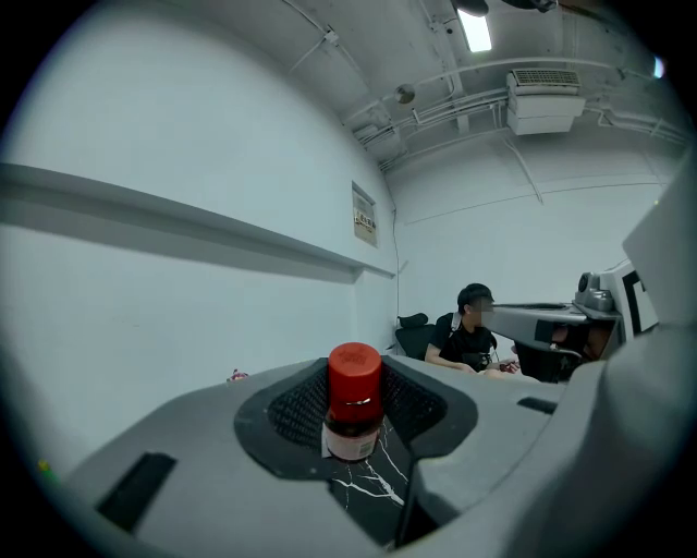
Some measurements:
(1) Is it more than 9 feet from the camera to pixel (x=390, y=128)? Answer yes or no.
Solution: no
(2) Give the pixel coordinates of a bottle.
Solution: (x=353, y=404)
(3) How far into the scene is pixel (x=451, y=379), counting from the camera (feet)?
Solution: approximately 0.2 feet
